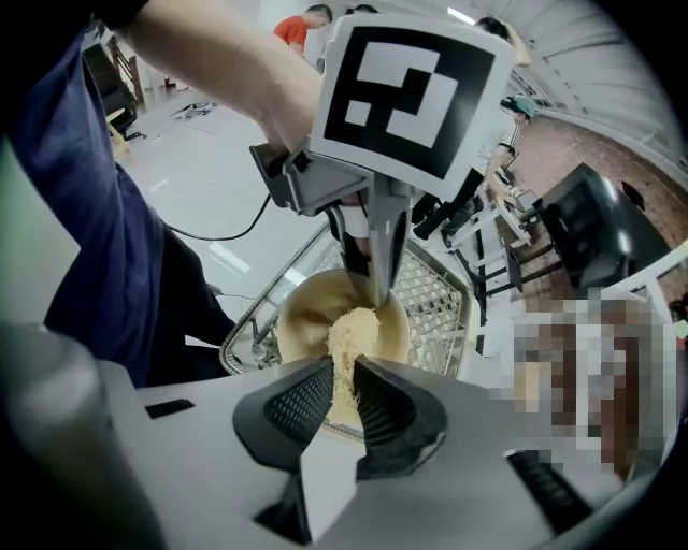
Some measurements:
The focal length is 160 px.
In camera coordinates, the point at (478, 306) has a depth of 35.4 in.
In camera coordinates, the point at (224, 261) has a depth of 38.5 in.
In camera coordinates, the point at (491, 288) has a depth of 52.9 in.
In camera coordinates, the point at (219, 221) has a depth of 41.0 in.
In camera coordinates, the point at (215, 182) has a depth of 44.3 in.
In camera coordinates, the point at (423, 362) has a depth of 15.4 in.
